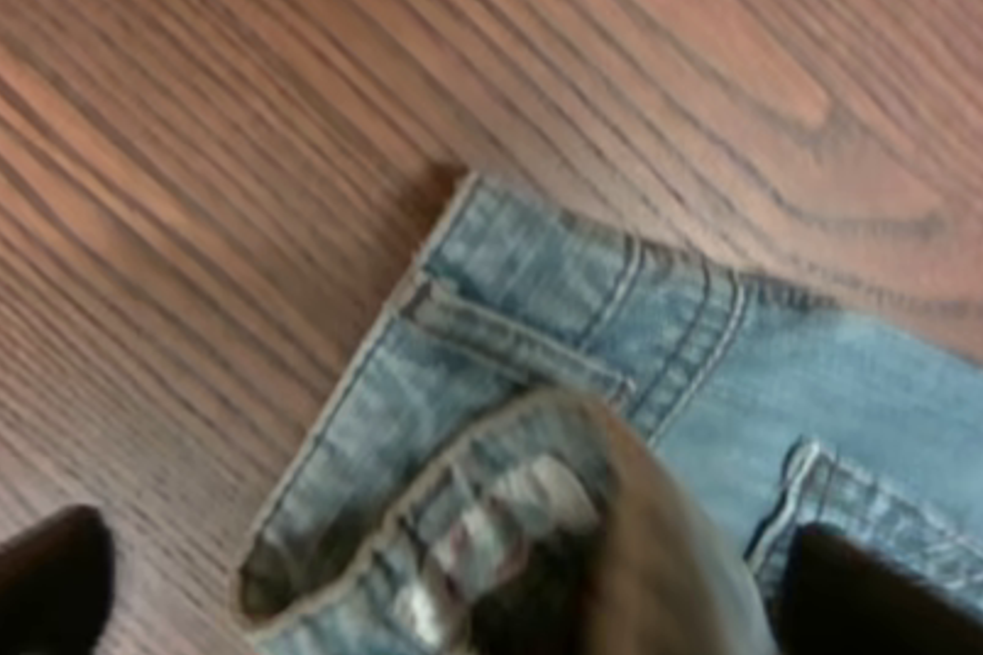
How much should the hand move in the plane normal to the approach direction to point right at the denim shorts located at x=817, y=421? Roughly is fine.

89mm to the right and 45mm down

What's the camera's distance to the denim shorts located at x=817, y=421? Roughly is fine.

192mm

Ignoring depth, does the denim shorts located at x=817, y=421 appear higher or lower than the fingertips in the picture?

higher

